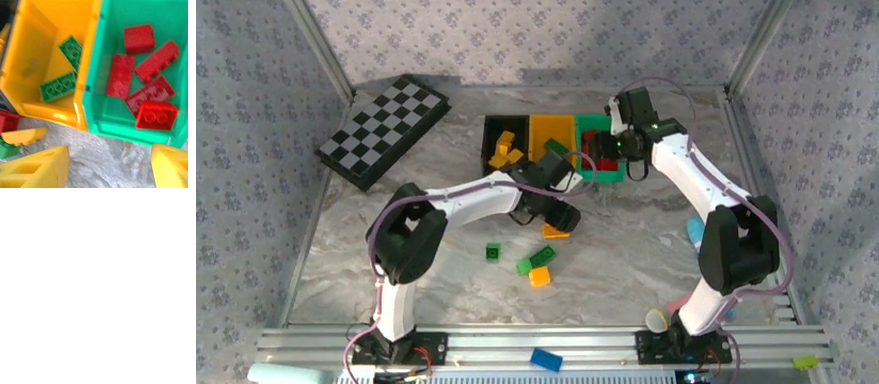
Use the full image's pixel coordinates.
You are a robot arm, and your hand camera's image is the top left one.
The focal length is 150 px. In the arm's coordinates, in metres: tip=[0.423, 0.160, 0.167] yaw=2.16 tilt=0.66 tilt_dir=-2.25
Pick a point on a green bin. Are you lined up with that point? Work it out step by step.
Green bin: at (186, 117)
Where the gripper would land, going straight down: (129, 136)
Error right in the picture ≈ 0.062 m
Error up in the picture ≈ 0.020 m
Picture right, in the arm's axes = (cos(yaw), sin(yaw)) = (cos(2.16), sin(2.16)) = (-0.556, 0.831)
Picture up, in the arm's axes = (-sin(yaw), cos(yaw)) = (-0.831, -0.556)
Move = error right · picture right + error up · picture up = 0.062 · (-0.556, 0.831) + 0.020 · (-0.831, -0.556) = (-0.051, 0.040) m
Target = tip + move = (0.423, 0.160) + (-0.051, 0.040) = (0.372, 0.200) m
Length of the move = √((-0.051)² + 0.040²) = 0.065 m
Lined up (within 0.02 m)? 0.065 ≥ 0.02, so no
